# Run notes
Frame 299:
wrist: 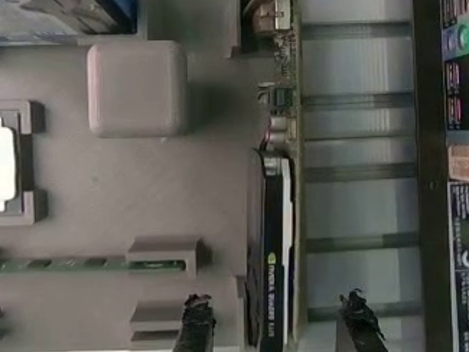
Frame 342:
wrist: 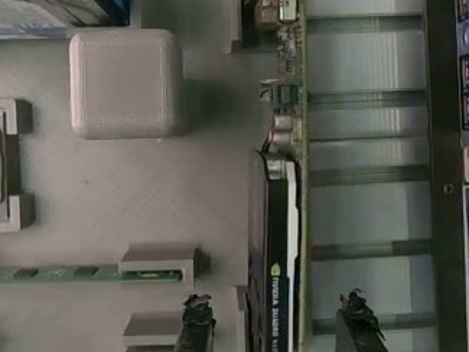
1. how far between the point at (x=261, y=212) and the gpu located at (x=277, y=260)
Approximately 1.9 cm.
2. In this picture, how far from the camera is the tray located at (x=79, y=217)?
It's 29.4 cm away.
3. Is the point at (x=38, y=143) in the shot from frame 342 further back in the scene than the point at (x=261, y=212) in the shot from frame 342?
Yep
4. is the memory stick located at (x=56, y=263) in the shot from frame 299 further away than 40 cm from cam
Nope
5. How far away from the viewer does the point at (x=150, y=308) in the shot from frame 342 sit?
It's roughly 29.6 cm from the lens.
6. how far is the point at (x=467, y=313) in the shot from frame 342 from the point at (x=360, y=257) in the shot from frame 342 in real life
Estimated: 6.0 cm.
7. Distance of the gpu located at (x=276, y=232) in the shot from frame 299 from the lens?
Its depth is about 23.8 cm.
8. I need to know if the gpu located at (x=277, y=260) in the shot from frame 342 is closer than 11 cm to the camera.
Nope
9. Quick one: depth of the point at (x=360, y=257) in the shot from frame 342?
Looks like 30.2 cm.
